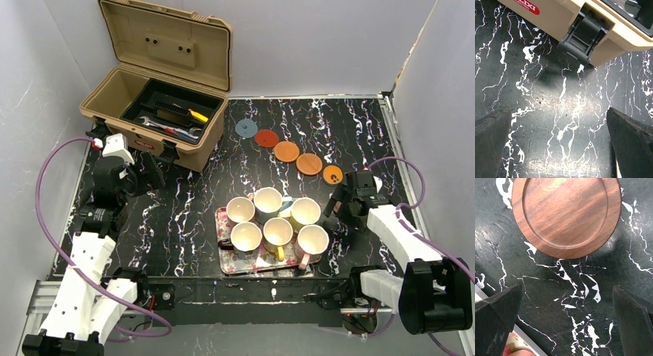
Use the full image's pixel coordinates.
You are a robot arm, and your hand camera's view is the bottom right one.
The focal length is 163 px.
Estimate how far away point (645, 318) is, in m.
0.08
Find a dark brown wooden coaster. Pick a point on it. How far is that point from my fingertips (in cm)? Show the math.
Where the fingertips would meet: at (566, 288), depth ≈ 14.9 cm
Dark brown wooden coaster: at (566, 215), depth ≈ 13.5 cm
Forward = object depth − fingertip depth = 13.5 − 14.9 = -1.4 cm
Right of the fingertips ≈ 0.1 cm
Down from the fingertips ≈ -6.2 cm
Straight-line distance = √(forward² + right² + down²) = √((-1.4)² + 0.1² + (-6.2)²) = 6.4 cm
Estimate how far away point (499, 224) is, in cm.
14.9
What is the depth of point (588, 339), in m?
0.20
